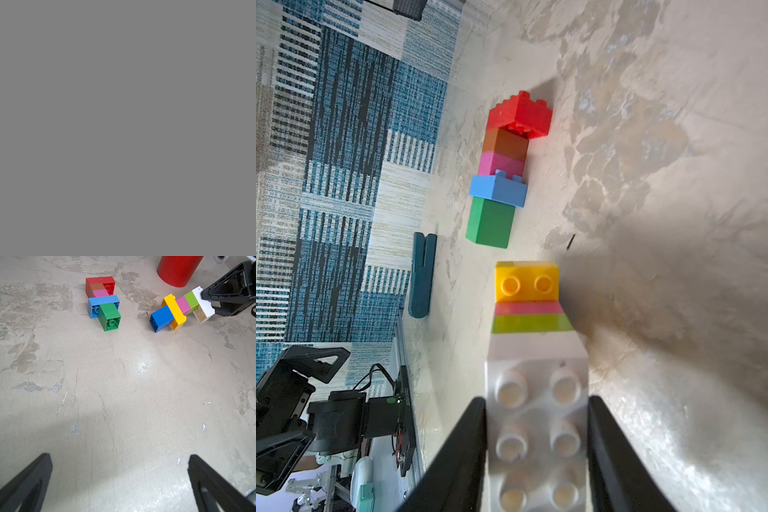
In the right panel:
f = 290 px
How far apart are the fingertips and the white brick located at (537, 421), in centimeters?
0.9 centimeters.
